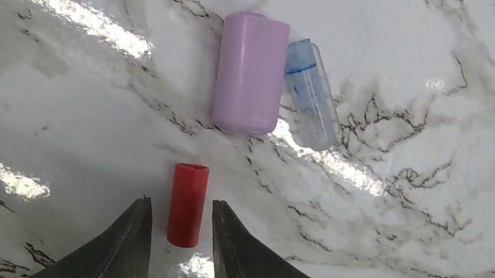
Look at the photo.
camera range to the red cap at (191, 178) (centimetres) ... 15.3
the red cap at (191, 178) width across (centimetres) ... 1.2
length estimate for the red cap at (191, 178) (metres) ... 0.032
